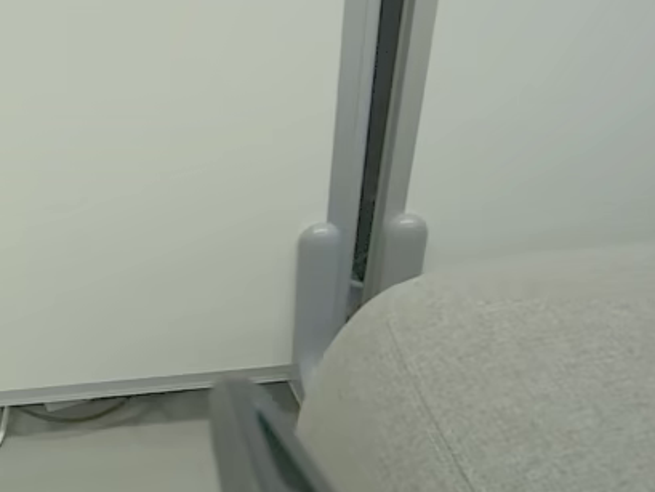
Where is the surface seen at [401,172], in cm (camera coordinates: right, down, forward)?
(6.1, -6.5, 79.2)

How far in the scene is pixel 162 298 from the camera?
77.8 centimetres

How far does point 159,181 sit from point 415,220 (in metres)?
0.25

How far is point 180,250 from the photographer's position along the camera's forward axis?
0.76 m

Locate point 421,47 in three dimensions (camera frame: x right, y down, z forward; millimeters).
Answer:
(71, -164, 740)

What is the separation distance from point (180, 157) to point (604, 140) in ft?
1.25

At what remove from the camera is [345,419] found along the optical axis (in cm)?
44.8

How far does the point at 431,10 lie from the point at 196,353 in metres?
0.38

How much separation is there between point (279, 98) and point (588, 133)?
284 millimetres

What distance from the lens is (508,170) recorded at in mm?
821

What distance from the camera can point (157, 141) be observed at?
2.313ft

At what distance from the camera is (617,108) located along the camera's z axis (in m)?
0.82

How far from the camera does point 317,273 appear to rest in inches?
31.95

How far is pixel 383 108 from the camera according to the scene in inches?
30.05

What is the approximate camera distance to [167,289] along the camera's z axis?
30.49 inches

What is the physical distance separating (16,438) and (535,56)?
0.63 metres

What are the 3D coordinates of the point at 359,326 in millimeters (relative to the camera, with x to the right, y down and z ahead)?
(18, 49, 508)
